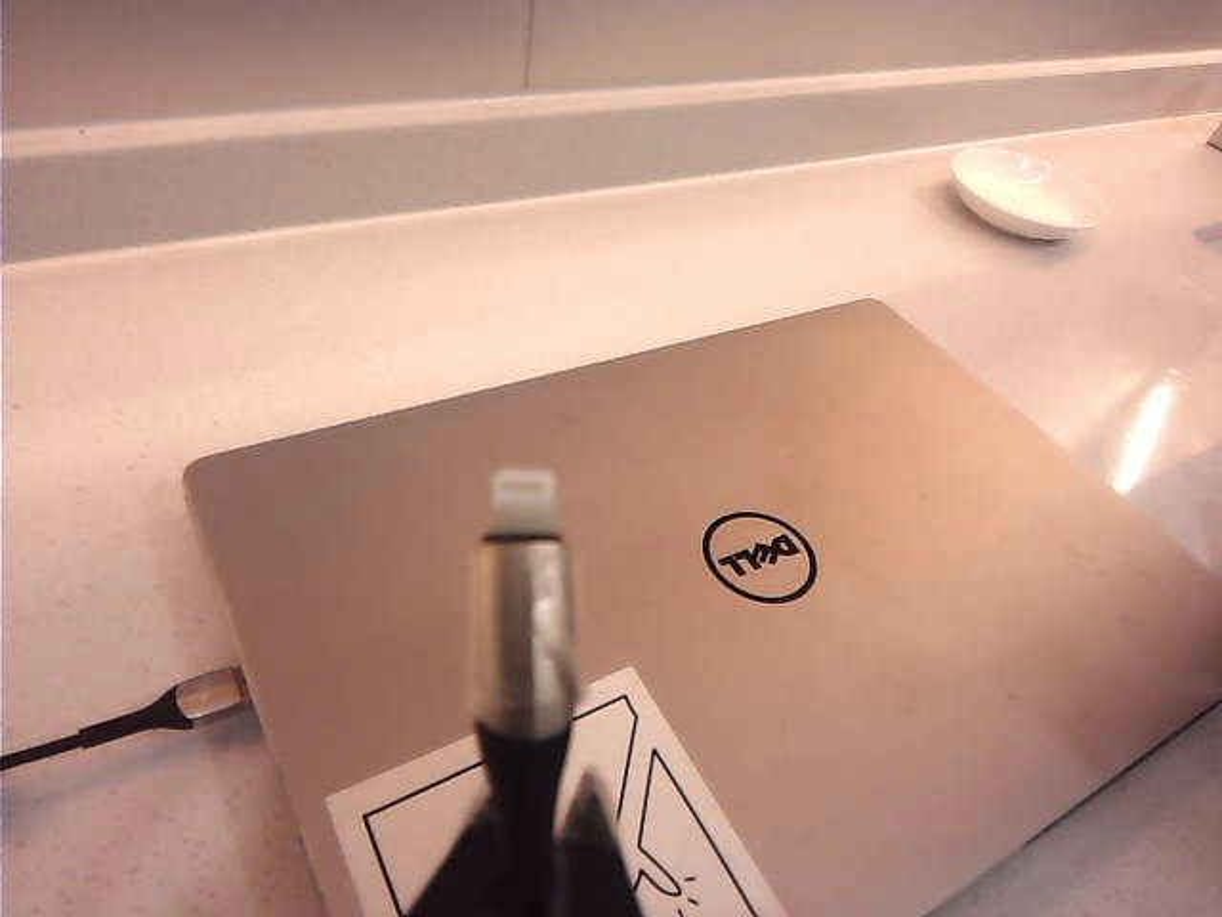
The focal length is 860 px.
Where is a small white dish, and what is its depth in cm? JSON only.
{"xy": [1012, 190], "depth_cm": 59.2}
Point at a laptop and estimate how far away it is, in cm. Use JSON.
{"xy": [905, 635], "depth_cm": 28.5}
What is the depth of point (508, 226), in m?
0.467
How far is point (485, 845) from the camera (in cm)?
8.1
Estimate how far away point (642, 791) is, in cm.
23.3
